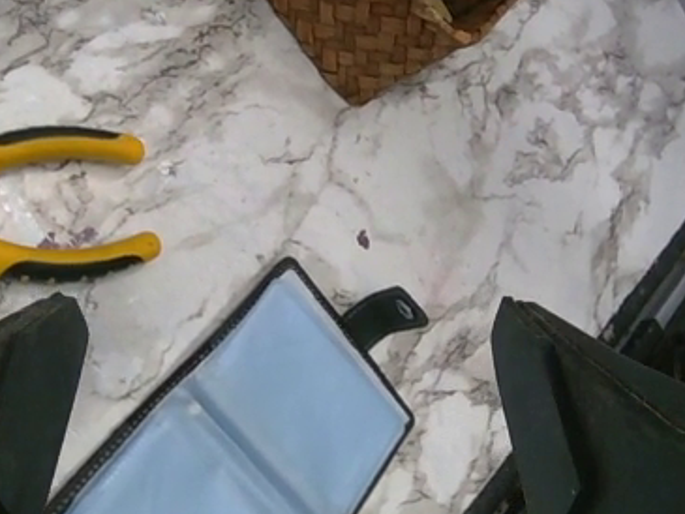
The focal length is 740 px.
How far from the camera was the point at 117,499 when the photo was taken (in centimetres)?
26.0

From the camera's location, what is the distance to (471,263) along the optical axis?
1.337 ft

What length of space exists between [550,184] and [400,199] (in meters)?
0.133

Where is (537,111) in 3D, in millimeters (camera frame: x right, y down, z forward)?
(126, -94, 475)

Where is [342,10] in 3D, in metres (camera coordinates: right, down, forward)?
(0.000, -0.114, 0.335)

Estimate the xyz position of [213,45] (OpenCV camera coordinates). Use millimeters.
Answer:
(-59, -96, 330)

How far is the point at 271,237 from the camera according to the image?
329 millimetres

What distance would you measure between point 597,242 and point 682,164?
0.495 ft

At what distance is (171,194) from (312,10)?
0.114 meters

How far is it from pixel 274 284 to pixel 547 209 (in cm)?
21.6

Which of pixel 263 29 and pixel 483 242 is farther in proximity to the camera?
pixel 483 242

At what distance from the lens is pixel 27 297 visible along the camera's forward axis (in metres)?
0.260

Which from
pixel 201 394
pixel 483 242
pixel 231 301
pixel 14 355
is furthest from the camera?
pixel 483 242

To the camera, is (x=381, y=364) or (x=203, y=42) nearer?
(x=203, y=42)

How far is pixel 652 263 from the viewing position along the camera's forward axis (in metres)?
0.523

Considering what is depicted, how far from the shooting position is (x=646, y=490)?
8.7cm

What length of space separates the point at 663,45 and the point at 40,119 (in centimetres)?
51.6

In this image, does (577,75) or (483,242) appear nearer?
(483,242)

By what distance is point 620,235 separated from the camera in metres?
0.505

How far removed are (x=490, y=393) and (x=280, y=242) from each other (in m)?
0.148

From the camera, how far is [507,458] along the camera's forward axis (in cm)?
39.5

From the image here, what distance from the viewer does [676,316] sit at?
0.524m

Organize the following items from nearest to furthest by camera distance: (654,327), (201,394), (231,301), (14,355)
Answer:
(14,355) → (201,394) → (231,301) → (654,327)
